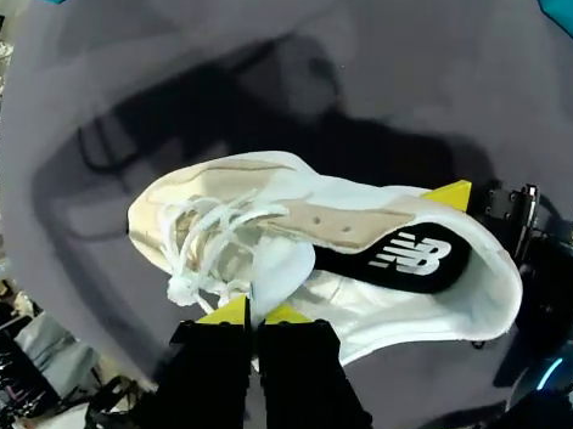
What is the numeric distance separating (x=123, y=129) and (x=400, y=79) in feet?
0.91

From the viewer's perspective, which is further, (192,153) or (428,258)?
(192,153)

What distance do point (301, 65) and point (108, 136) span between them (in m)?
0.22

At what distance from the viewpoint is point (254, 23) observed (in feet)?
0.60

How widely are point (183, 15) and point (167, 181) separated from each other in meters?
0.18

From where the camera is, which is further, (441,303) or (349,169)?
(349,169)

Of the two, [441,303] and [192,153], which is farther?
[192,153]

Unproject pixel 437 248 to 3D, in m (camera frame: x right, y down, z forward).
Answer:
(0.111, 0.026, 0.164)

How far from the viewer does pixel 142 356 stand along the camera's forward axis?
0.984ft

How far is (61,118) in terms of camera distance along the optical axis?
238 mm

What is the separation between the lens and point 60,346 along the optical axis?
87.1 cm

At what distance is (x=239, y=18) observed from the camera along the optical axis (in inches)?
7.24

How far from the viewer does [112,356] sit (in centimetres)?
32.2

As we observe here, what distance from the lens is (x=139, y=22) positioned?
0.19 meters

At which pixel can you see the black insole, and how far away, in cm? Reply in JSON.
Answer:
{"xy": [404, 255], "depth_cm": 17.1}

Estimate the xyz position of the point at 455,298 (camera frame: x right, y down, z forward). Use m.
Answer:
(0.124, 0.062, 0.151)

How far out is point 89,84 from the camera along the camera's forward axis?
0.22 m

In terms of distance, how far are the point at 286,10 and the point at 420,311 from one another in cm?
26.6
